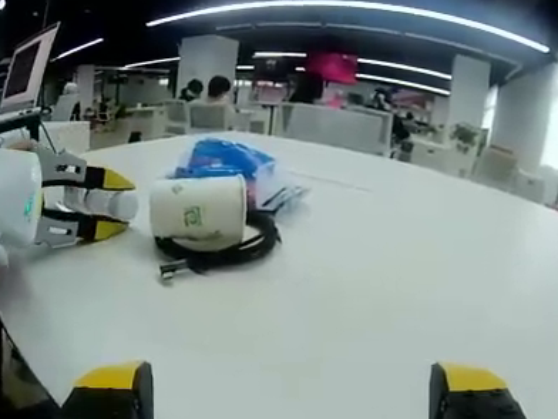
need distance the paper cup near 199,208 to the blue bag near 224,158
~18.2cm.
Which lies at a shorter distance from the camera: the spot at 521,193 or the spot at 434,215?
The spot at 434,215.
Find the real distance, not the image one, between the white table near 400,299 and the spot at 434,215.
~32.1cm.
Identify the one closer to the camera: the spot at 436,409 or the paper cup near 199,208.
The spot at 436,409.
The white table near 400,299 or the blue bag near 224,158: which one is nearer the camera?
The white table.
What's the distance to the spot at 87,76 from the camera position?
~461.9cm.
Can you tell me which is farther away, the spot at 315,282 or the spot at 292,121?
The spot at 292,121.
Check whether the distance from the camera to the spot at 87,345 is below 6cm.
No.
